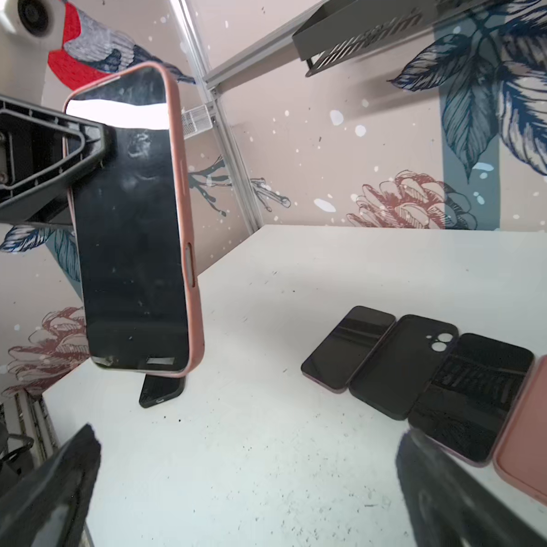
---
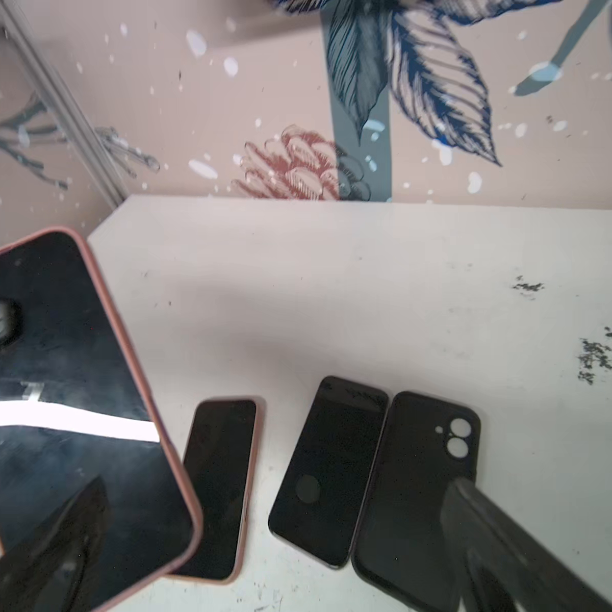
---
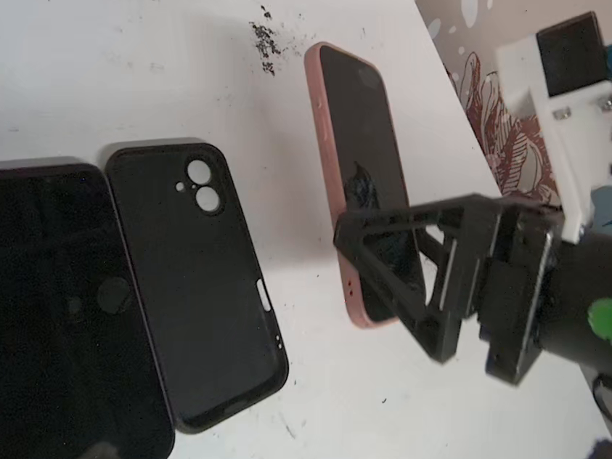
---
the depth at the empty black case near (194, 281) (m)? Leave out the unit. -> 0.282
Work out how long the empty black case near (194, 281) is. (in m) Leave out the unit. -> 0.153
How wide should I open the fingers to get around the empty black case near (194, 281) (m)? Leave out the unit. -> 0.075
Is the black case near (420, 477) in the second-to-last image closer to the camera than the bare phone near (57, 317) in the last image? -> Nope
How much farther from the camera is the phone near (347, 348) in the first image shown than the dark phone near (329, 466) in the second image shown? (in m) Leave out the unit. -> 0.122
